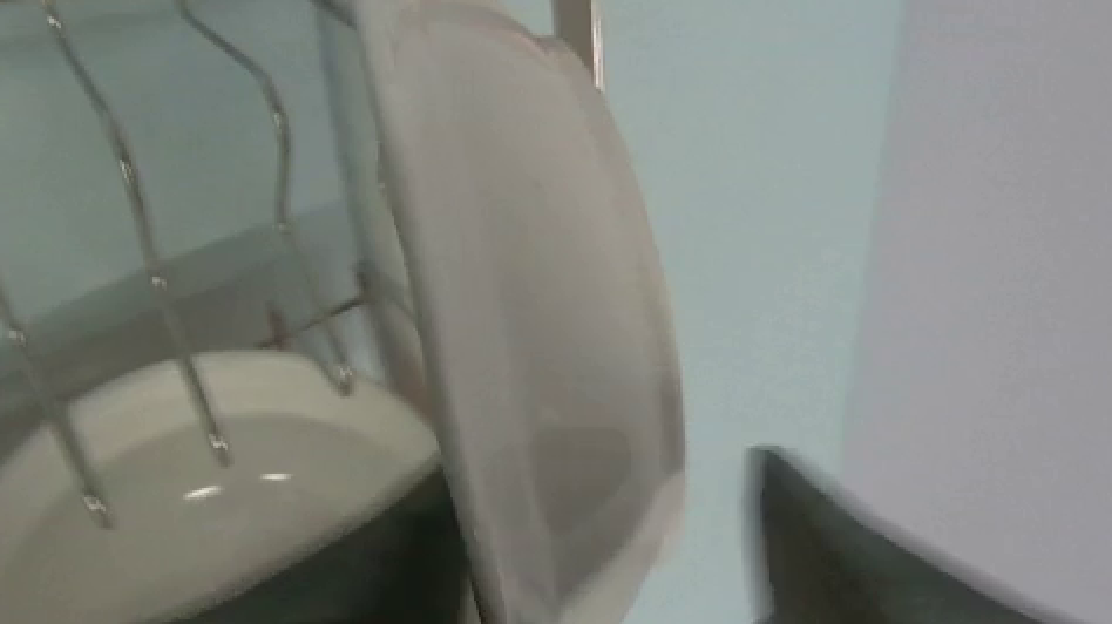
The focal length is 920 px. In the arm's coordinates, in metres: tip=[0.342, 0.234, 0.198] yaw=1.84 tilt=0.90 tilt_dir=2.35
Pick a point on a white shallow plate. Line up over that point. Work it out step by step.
White shallow plate: pixel (34, 580)
Spot straight below the gripper: (143, 213)
Offset right in the picture ~ -0.063 m
Offset up in the picture ~ -0.062 m
Picture right, in the arm's axes = (cos(yaw), sin(yaw)) = (cos(1.84), sin(1.84)) = (-0.266, 0.964)
Picture up, in the arm's axes = (-sin(yaw), cos(yaw)) = (-0.964, -0.266)
Move = offset right * picture right + offset up * picture up = -0.063 * (-0.266, 0.964) + (-0.062) * (-0.964, -0.266) = (0.077, -0.044) m
Goal = tip + move = (0.342, 0.234) + (0.077, -0.044) = (0.419, 0.190) m
Distance to move = sqrt(0.077**2 + (-0.044)**2) = 0.089 m
Already lined up (within 0.02 m)? 0.089 >= 0.02, so no
